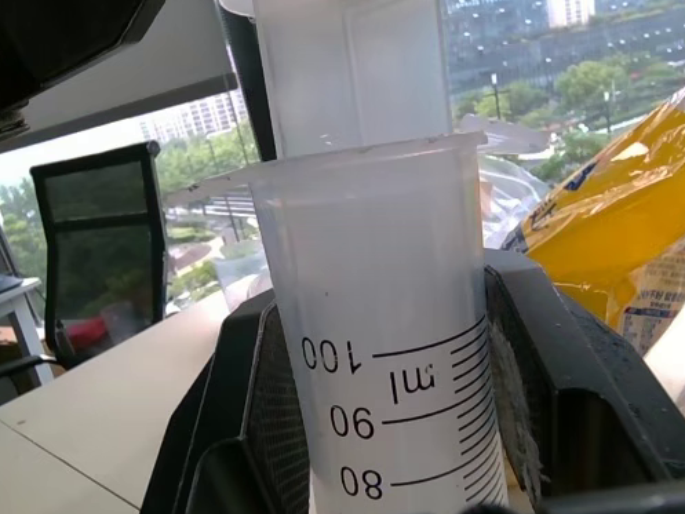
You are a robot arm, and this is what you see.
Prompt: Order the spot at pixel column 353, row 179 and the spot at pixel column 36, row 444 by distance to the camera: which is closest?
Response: the spot at pixel column 353, row 179

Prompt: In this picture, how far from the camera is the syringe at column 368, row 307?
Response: 7.8 centimeters

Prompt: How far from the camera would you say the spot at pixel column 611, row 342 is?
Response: 7.0 centimeters

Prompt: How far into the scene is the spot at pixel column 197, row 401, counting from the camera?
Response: 7.2 centimeters

